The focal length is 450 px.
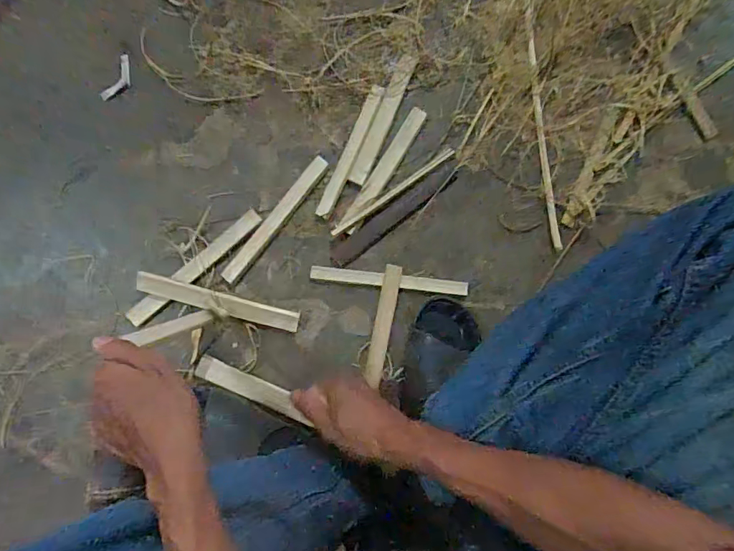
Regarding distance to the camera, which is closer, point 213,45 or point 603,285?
point 603,285

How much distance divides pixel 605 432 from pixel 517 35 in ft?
1.945

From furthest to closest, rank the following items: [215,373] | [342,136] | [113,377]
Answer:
1. [342,136]
2. [215,373]
3. [113,377]

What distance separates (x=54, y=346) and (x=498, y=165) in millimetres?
675

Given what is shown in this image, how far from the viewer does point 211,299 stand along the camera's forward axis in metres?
0.609

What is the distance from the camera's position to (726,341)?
12.96 inches

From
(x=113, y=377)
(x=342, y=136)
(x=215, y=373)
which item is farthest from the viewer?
(x=342, y=136)

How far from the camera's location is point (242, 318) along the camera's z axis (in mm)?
616

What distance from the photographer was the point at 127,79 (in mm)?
661

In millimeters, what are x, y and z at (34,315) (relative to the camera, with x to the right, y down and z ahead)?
(-455, 54, 614)

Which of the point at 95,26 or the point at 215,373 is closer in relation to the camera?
the point at 215,373

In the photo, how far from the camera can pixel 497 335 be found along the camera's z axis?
0.480 metres

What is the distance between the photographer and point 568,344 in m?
0.415

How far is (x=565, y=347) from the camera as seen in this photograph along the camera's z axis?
1.364 feet

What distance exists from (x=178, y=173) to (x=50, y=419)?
370mm

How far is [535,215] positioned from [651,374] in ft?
1.150

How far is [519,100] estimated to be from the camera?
685 mm

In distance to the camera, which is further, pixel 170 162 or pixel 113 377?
pixel 170 162

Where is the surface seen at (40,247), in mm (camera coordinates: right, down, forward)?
(-454, -39, 624)

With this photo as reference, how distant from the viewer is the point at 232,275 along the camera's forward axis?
0.622 m

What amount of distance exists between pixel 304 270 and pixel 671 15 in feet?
2.201

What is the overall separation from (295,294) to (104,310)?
0.261 meters

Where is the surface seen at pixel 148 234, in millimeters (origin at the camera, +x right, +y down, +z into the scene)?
(-305, -56, 624)
